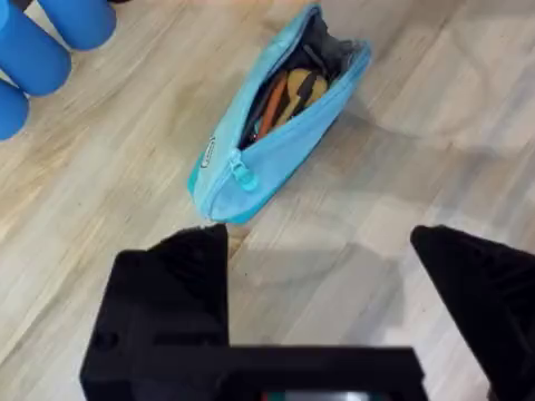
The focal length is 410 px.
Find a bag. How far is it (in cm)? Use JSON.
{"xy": [245, 168], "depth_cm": 35.8}
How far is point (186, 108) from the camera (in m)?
0.474
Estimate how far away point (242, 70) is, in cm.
47.5
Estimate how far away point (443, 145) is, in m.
0.432
